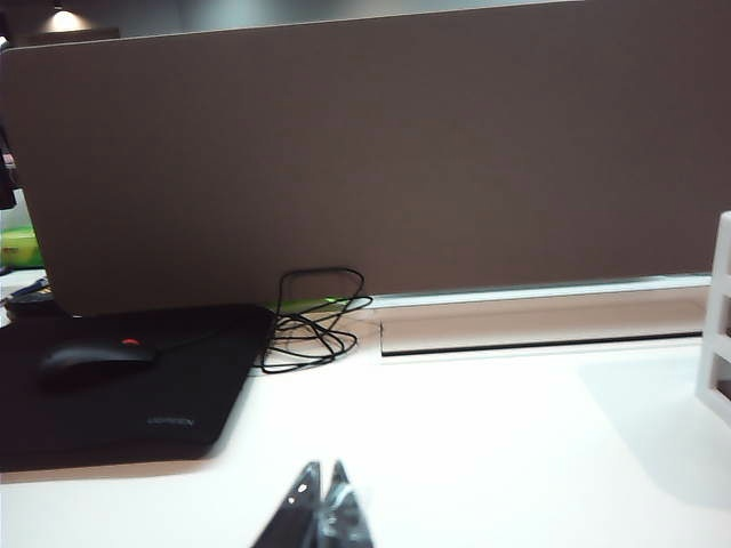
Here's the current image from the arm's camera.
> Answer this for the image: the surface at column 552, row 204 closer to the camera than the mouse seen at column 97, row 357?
No.
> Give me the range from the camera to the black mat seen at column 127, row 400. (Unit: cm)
Roughly 45.7 centimeters.
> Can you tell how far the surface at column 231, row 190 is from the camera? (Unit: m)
Roughly 0.613 meters.
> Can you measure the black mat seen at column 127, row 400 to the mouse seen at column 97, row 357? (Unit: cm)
Roughly 6.7 centimeters.
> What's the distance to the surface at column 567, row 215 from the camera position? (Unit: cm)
Roughly 61.9 centimeters.
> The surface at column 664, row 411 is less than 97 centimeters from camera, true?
Yes.
